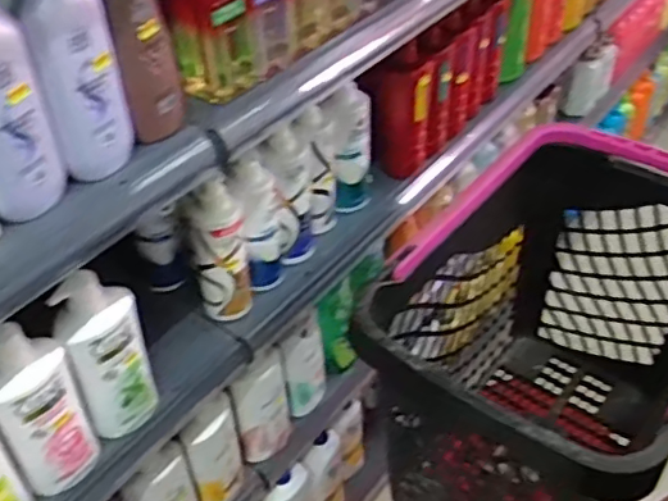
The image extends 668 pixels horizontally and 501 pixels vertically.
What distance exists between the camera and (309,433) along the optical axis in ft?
4.477

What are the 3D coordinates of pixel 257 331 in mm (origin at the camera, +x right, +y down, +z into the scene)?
(-111, 116, 1041)

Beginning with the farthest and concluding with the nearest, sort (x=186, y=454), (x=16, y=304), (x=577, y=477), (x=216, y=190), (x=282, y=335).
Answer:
(x=282, y=335), (x=186, y=454), (x=216, y=190), (x=577, y=477), (x=16, y=304)

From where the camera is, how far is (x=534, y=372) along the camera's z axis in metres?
1.425

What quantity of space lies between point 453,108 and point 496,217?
8.87 inches

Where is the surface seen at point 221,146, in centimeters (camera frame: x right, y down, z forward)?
(-12.1, -11.1, 77.3)

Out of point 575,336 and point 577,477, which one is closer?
point 577,477

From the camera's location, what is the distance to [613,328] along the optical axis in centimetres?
131.1

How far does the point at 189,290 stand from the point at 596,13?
1224 millimetres

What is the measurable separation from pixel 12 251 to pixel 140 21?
249mm

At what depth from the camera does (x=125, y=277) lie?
104.0 cm

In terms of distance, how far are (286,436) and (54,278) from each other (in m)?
0.700

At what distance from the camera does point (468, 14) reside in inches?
51.33

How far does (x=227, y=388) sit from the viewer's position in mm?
1108

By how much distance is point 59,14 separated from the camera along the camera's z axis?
61.4 centimetres

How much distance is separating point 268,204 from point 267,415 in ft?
1.298

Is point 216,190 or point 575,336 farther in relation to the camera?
point 575,336

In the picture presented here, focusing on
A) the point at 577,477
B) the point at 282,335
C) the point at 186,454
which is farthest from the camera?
the point at 282,335

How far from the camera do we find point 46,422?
0.751m

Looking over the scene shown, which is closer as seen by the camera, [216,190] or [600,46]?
[216,190]

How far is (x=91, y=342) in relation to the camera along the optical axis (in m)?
0.775

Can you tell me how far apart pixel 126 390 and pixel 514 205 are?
0.715 metres

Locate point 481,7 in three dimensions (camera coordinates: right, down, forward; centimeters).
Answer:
(27.0, -44.7, 133.1)
